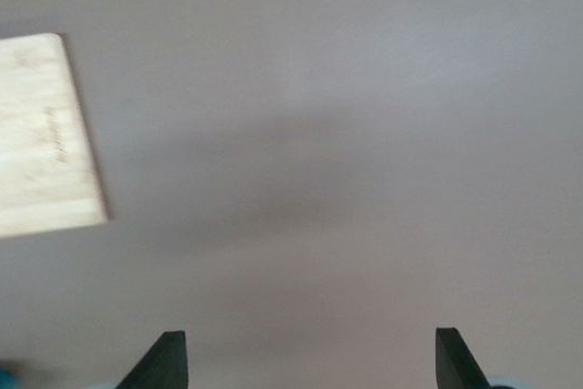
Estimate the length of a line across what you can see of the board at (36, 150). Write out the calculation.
Physical size ≈ 24.2 cm
Edge pixels: (21, 37), (47, 229)
Apparent size = √((47 − 21)² + (229 − 37)²) = 194 px
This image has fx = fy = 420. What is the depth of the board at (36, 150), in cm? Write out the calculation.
Depth = focal length × physical size / apparent size = 420 × 24.2 / 194 = 52.4 cm
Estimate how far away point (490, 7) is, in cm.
49.1
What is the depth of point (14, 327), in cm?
59.4
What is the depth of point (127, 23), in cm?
50.8
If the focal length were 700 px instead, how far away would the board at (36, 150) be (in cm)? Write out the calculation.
Depth = focal length × physical size / apparent size = 700 × 24.2 / 194 = 87.3 cm
